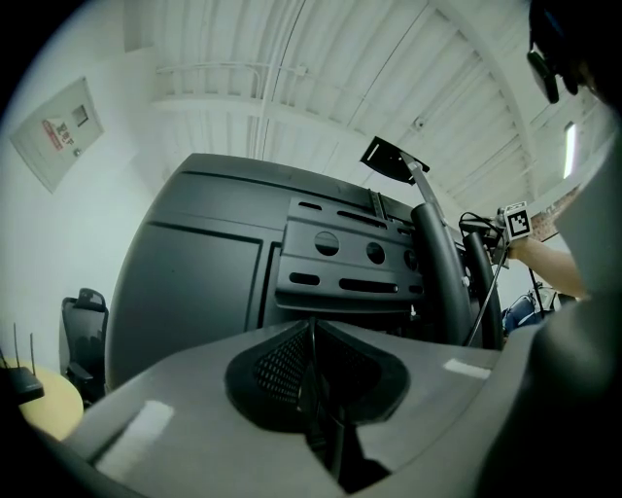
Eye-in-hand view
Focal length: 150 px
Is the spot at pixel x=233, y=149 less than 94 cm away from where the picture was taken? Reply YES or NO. NO
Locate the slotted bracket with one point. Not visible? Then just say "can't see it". x=340, y=263
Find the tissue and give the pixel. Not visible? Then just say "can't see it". can't see it
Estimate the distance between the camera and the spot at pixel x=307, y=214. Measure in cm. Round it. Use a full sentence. The z-distance from the camera to the spot at pixel x=307, y=214 is 18 cm.
